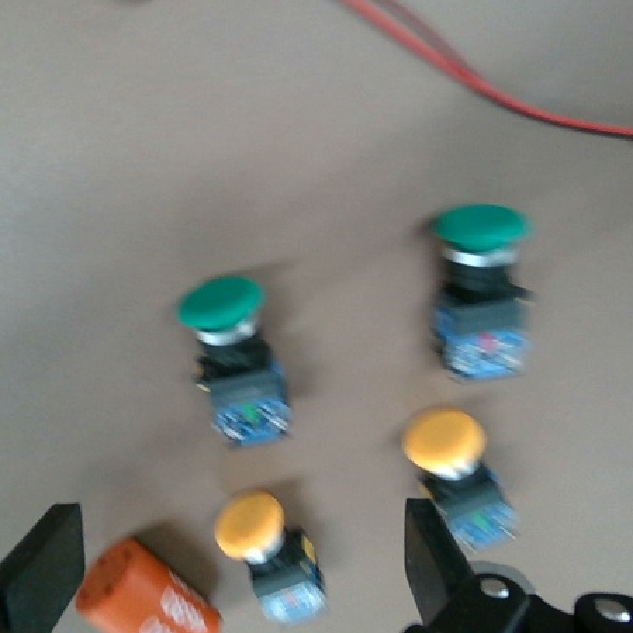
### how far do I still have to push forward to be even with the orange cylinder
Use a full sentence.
The gripper's remaining advance to be level with the orange cylinder is 12.1 cm.

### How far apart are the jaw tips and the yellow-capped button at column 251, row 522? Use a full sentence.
The Euclidean distance from the gripper fingertips to the yellow-capped button at column 251, row 522 is 14.2 cm.

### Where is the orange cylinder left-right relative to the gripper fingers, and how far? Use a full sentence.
Compared with the fingertips, the orange cylinder sits off to the side by 7.1 cm to the left.

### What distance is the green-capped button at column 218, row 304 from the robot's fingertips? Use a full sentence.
The green-capped button at column 218, row 304 is located 10.1 cm from the end effector's fingertips.

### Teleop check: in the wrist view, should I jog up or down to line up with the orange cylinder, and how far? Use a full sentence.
Relative to where the jaws point in the wrist view, the orange cylinder is 10.6 cm down.

